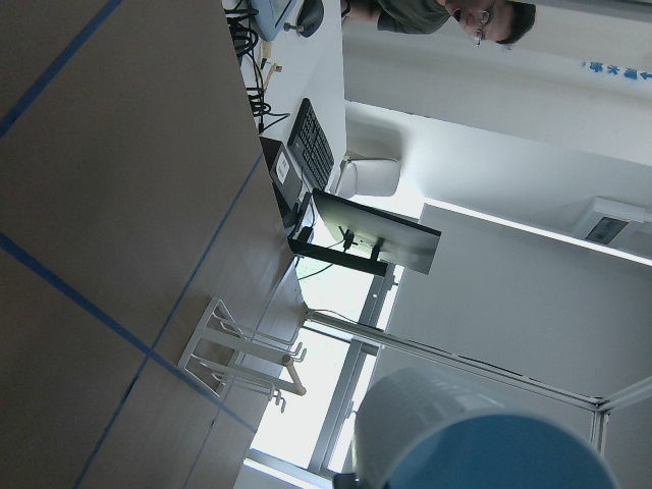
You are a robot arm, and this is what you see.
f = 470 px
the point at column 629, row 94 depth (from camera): 226.6 cm
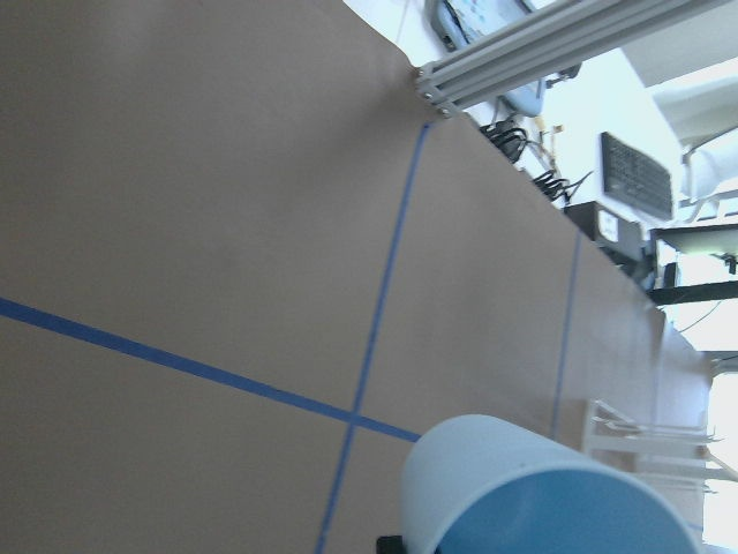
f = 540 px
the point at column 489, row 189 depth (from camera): 71.6 cm
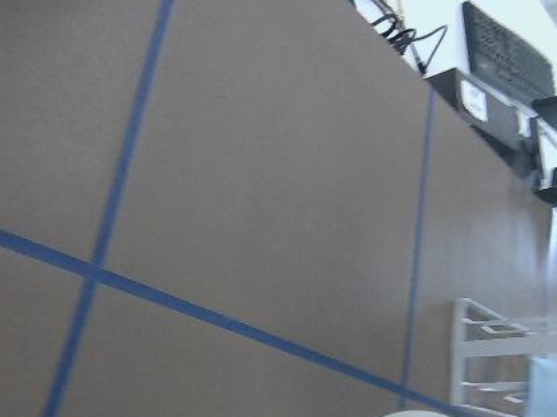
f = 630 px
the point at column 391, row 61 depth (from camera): 77.0 cm
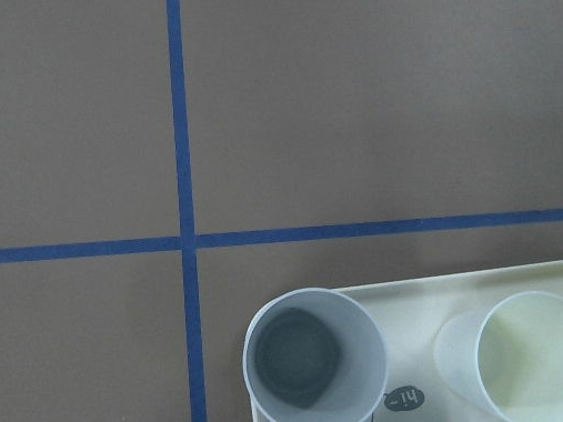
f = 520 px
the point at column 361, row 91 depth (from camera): 40.2 cm
